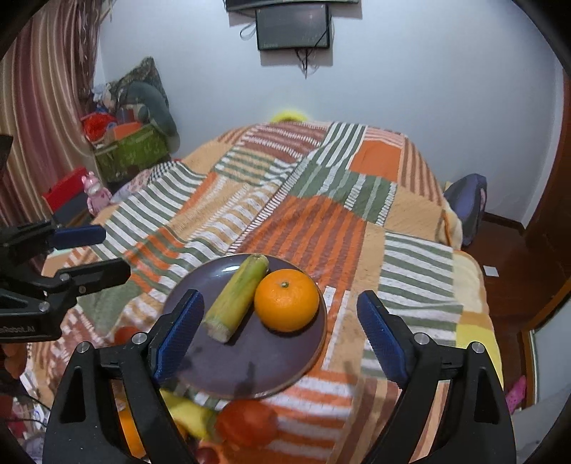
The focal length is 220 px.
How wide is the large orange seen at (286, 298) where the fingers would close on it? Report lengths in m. About 0.065m.
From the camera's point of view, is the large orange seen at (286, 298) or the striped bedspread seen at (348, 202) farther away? The striped bedspread.
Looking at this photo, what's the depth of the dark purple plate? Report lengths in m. About 0.198m.
